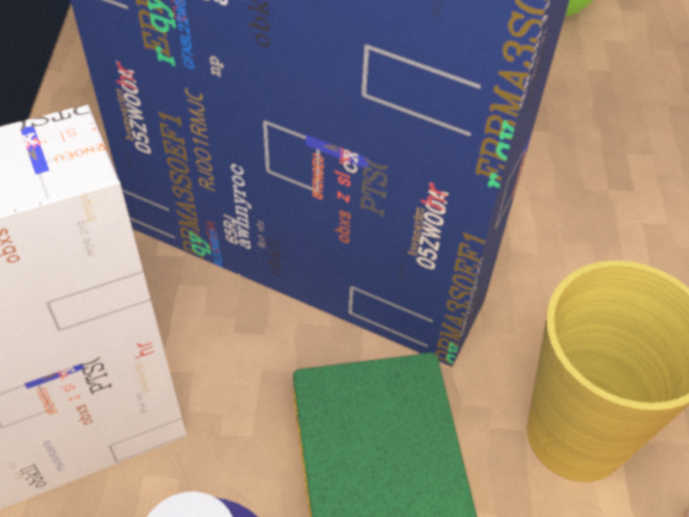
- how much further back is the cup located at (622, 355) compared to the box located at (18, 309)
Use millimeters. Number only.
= 110
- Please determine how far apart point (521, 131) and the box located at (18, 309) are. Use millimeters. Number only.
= 200
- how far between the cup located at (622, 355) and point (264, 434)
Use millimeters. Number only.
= 181
